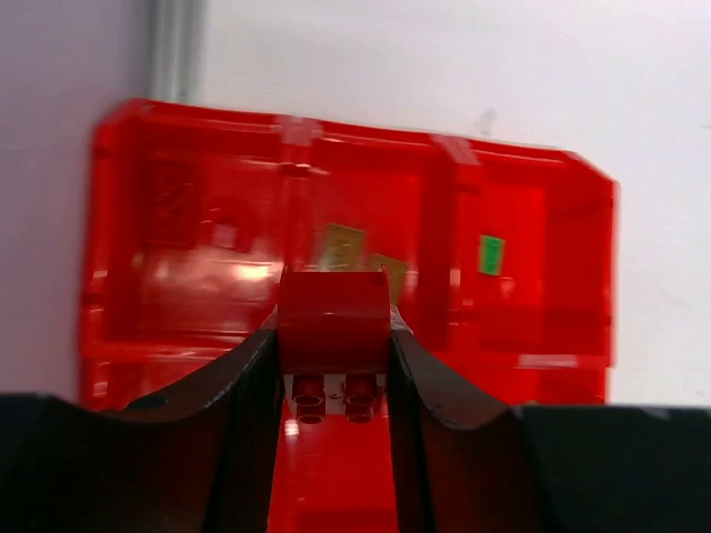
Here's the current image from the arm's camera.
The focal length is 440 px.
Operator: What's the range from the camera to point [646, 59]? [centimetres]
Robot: 42.2 cm
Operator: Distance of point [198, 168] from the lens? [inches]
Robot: 13.2 in
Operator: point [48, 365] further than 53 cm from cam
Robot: No
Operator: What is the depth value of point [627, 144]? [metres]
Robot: 0.417 m
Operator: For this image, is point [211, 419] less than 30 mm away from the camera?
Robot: No
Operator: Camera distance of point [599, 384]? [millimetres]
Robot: 330 mm
